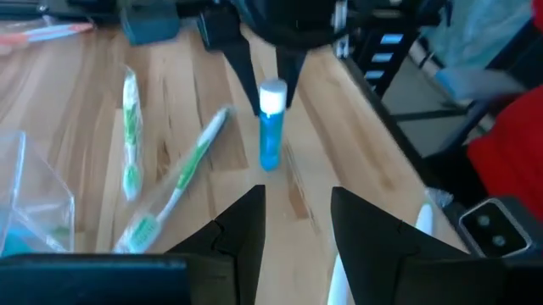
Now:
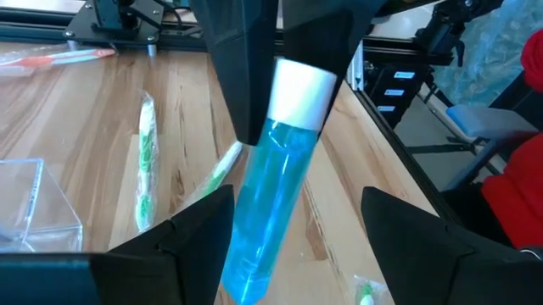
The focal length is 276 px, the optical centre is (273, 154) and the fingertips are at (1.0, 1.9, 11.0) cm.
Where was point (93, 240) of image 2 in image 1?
[86, 210]
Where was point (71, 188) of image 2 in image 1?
[60, 163]
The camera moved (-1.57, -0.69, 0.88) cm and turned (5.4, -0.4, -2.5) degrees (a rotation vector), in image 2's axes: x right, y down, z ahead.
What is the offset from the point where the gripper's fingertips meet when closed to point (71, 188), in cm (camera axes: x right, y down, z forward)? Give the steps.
In image 1: (60, 163)
Lens distortion: small
Corrected for the turn = (60, 163) rotated by (-5.4, 0.4, 2.5) degrees = (61, 180)
Disparity in x = 61 - 71 = -10 px
Pixels from centre = 61 - 273 = -212 px
Depth = (focal length * move right - pixels from centre * move ahead) / disparity = (276 * (-1.57) - (-212) * 0.88) / (-10) = (-433.32 - (-186.56)) / (-10) = -246.76 / (-10) = 24.7 cm
Right of the camera ~ -18.4 cm
Down from the camera ~ 3.0 cm
From the fingertips = (right, down, depth) - fingertips = (-18.4, 3.0, 24.7) - (1.0, 1.9, 11.0) = (-19.4, 1.1, 13.7) cm
Would closing now pinch that exact spot? no
